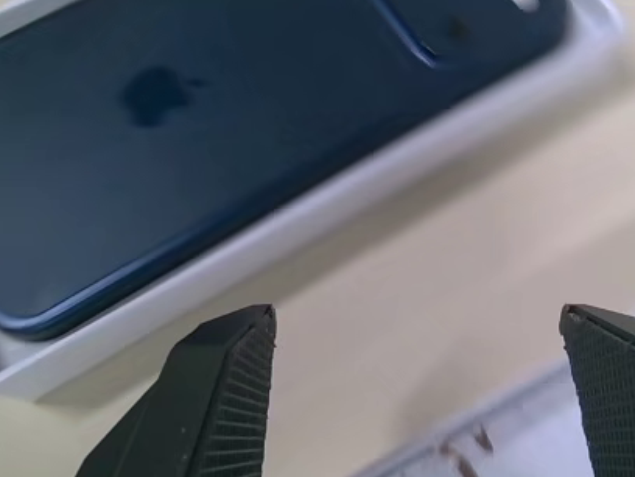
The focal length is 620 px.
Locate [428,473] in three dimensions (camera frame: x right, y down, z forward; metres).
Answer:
(0.023, 0.049, 0.125)

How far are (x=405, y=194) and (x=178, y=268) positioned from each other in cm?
5.6

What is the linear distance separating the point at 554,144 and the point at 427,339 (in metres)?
0.059

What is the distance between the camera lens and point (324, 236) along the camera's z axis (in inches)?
5.81

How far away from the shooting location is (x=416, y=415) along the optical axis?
5.10 inches

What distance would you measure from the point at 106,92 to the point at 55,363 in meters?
0.065

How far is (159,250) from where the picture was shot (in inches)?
5.43

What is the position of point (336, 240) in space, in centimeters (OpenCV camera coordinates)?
(0.5, 0.1, 14.7)

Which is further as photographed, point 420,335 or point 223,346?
point 420,335

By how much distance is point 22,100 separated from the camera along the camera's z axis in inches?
6.12

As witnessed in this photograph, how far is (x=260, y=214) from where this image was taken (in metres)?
0.143

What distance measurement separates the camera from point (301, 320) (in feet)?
0.460

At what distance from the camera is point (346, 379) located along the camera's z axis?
134 mm

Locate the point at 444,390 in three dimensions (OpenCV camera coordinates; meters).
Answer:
(0.028, 0.033, 0.131)

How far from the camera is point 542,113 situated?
0.508 ft

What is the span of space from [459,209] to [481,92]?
0.096ft

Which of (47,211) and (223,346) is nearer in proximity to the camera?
(223,346)

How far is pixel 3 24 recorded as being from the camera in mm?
166

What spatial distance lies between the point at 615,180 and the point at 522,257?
31mm

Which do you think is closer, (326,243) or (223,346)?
(223,346)
